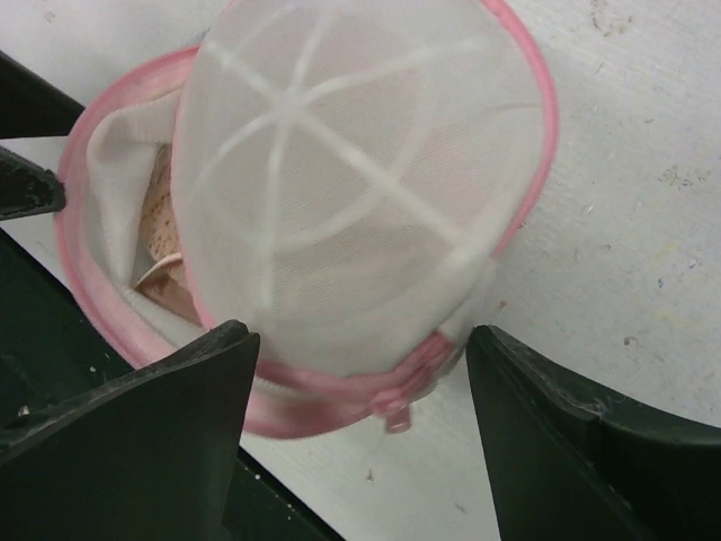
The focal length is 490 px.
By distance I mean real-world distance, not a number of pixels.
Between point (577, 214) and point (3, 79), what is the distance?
282 mm

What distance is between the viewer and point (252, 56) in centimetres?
16.1

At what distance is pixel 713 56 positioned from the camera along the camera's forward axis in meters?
0.226

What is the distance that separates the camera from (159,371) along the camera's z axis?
9.8 cm

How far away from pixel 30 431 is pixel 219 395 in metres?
0.055

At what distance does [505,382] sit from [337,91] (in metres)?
0.099

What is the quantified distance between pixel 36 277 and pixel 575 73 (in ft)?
1.160

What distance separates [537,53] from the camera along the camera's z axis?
24.3 centimetres

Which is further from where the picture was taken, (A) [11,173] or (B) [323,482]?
(B) [323,482]

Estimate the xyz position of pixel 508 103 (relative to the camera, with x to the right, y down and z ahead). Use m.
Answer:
(0.046, -0.052, 0.150)

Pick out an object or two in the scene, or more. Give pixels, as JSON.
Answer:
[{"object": "exposed bra", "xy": [159, 231]}]

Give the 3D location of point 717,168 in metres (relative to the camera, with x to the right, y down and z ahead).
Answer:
(0.168, -0.048, 0.224)

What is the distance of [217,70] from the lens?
0.165 m

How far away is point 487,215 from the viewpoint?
14.5 centimetres

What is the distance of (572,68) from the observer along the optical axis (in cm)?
24.3

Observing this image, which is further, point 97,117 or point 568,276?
point 568,276

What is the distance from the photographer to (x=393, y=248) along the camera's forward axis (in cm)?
14.5

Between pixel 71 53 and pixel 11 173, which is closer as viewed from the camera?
pixel 11 173
